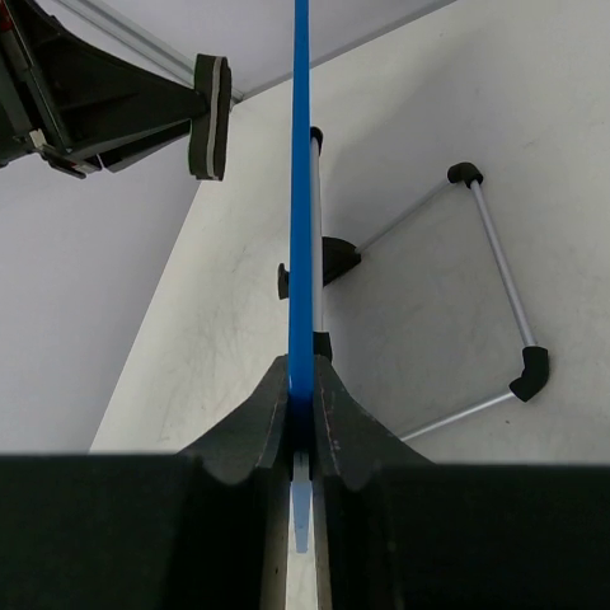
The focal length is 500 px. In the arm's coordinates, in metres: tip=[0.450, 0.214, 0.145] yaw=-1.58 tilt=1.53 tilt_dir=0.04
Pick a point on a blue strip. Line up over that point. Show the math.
Blue strip: at (301, 356)
Going straight down, the gripper lands at: (534, 461)
Gap right in the picture: about 0.025 m, ignoring height (the point only appears left of the landing spot because of the viewpoint)
Gap up in the picture: about -0.015 m, ignoring height (the point only appears above the landing spot because of the viewpoint)
Picture right, in the arm's axes = (cos(yaw), sin(yaw)) = (cos(-1.58), sin(-1.58)) = (-0.009, -1.000)
Picture up, in the arm's axes = (-sin(yaw), cos(yaw)) = (1.000, -0.009)
Move = gap right * picture right + gap up * picture up = 0.025 * (-0.009, -1.000) + (-0.015) * (1.000, -0.009) = (-0.015, -0.025) m
New position = tip + move = (0.450, 0.214) + (-0.015, -0.025) = (0.435, 0.189) m
Distance to move = sqrt((-0.015)^2 + (-0.025)^2) = 0.029 m
Lined up before moving (within 0.02 m)? 0.029 >= 0.02, so no
